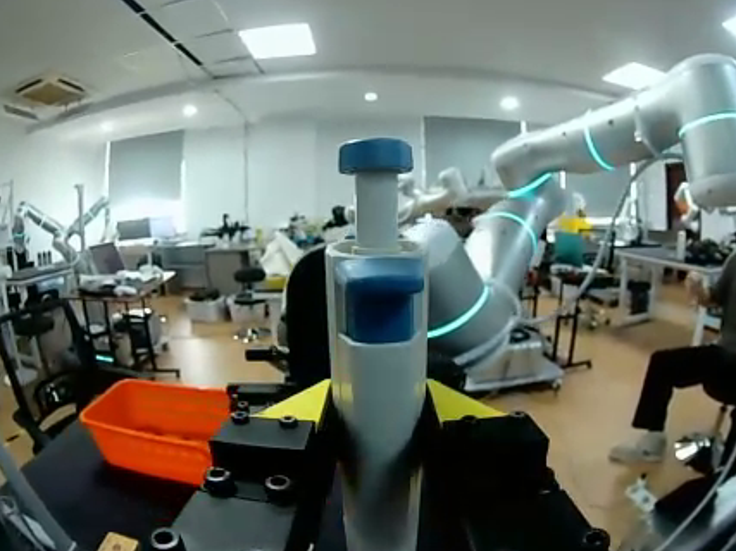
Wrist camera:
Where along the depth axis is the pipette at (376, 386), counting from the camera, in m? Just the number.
0.090
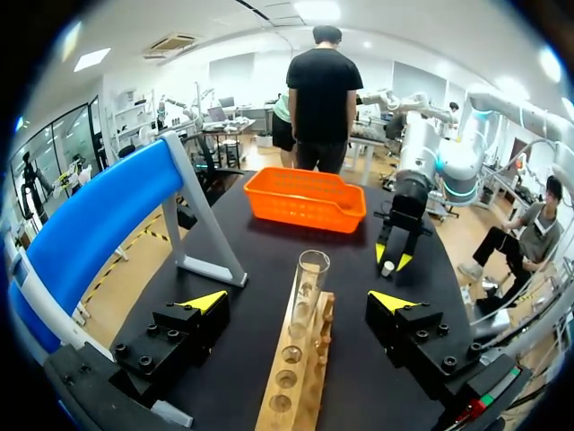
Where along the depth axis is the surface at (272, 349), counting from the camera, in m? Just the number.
0.242
